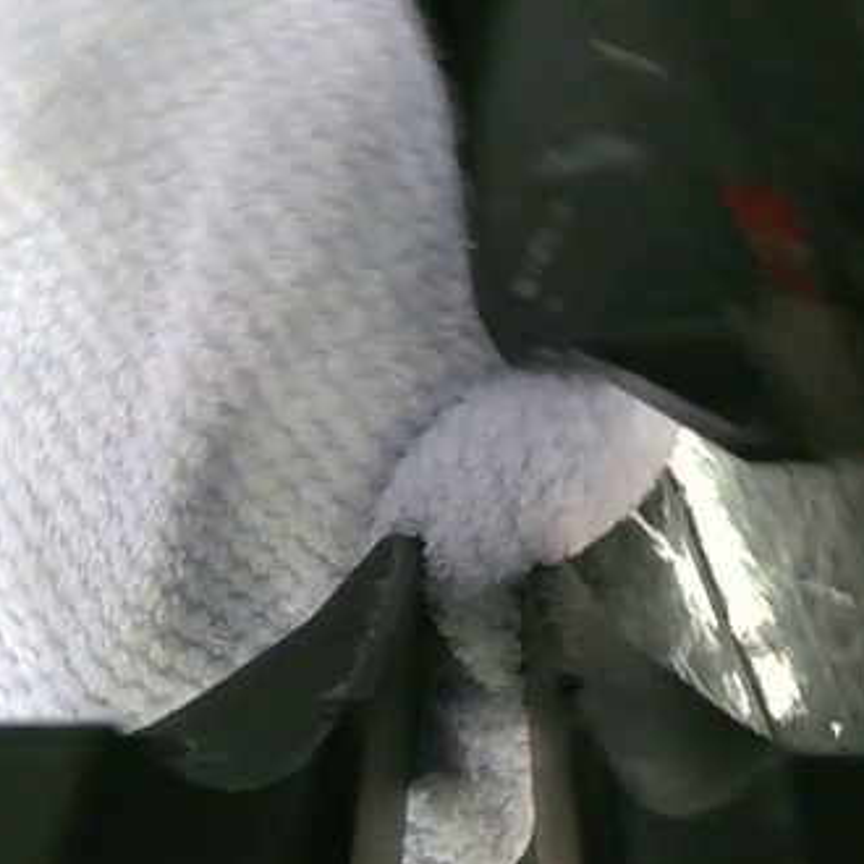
the towel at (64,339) horizontal side vs hand - Left.
fingertips to the towel along approach axis - 0.021 m.
